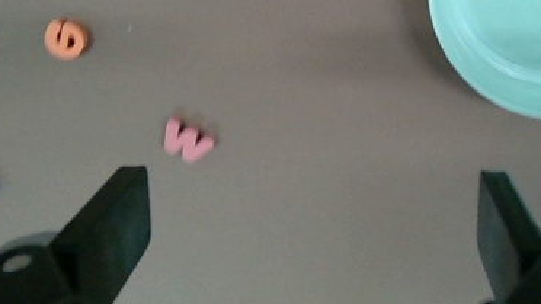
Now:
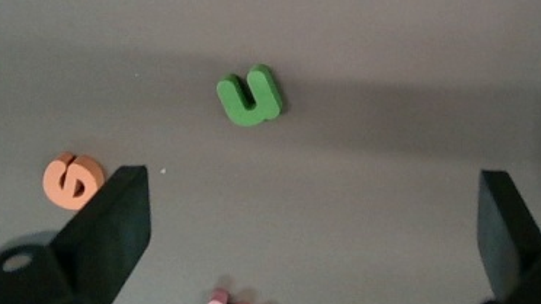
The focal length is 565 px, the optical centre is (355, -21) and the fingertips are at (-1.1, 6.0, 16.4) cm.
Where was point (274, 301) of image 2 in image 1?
[215, 122]
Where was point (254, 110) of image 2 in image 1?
out of view
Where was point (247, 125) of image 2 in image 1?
out of view
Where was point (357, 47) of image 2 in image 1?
out of view
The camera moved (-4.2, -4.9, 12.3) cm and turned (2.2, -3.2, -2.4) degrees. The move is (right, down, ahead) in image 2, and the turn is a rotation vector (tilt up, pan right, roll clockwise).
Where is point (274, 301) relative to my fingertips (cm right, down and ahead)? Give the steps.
Match in image 1: (215, 122)
Lens distortion: small
Corrected for the turn = (215, 122) rotated by (-2.2, 3.2, 2.4) degrees = (241, 138)
Parallax in y = 138 - 301 = -163 px
Pixels from centre = 138 - (-21) = 159 px
Depth = (focal length * move down - pixels from centre * move ahead) / parallax = (565 * (-4.9) - 159 * 12.3) / (-163) = (-2768.5 - 1955.7) / (-163) = -4724.2 / (-163) = 29.0 cm
Right of the camera ≈ -4.2 cm
Down from the camera ≈ 16.8 cm
Offset = (right, down, depth) - fingertips = (-4.2, 16.8, 29.0) - (-1.1, 6.0, 16.4) = (-3.1, 10.8, 12.6) cm
Would closing now pinch that exact spot? no
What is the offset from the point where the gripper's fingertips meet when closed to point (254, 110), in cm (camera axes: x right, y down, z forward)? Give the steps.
Match in image 1: out of view, so can't triangulate
Depth by eye ≈ 24.8 cm
Right of the camera = (x - centre x) * depth / focal length = (254 - 355) * 24.8 / 565 = -4.4 cm
Down from the camera = (y - centre y) * depth / focal length = (110 - (-21)) * 24.8 / 565 = 5.8 cm
Offset = (right, down, depth) - fingertips = (-4.4, 5.8, 24.8) - (-1.1, 6.0, 16.4) = (-3.3, -0.2, 8.4) cm
Would closing now pinch that exact spot? no
